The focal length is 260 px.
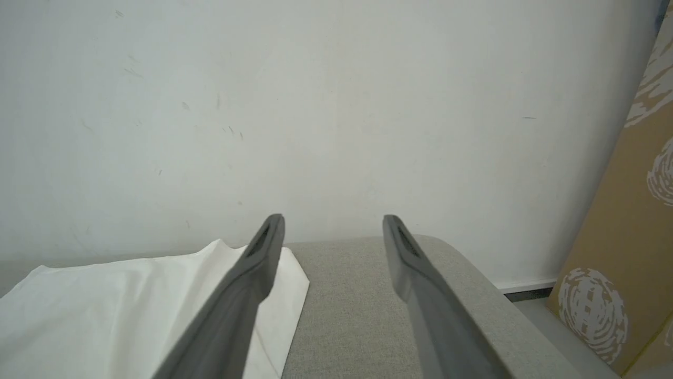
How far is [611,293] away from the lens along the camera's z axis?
23.18 inches

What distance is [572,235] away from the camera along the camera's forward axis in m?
0.75

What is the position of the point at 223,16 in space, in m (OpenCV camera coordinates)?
(-0.194, -0.300, 0.450)

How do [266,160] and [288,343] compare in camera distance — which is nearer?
[288,343]

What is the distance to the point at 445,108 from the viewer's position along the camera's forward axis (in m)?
0.56

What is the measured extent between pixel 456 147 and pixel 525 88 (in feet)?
0.64

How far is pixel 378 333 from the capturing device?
12.05 inches

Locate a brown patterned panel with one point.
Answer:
(625, 237)

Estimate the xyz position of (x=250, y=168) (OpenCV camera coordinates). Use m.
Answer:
(-0.182, -0.039, 0.562)

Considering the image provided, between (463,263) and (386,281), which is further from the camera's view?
(463,263)

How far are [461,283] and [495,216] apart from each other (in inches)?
14.87

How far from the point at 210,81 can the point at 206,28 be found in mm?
89

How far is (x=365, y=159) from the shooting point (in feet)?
1.92

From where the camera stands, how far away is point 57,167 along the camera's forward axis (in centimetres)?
51.2

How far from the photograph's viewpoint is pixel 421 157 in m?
0.60

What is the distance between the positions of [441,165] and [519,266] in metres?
0.46

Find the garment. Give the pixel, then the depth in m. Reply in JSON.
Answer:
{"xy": [121, 310], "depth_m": 0.322}

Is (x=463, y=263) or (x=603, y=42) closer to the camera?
(x=463, y=263)

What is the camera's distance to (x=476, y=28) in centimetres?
50.3
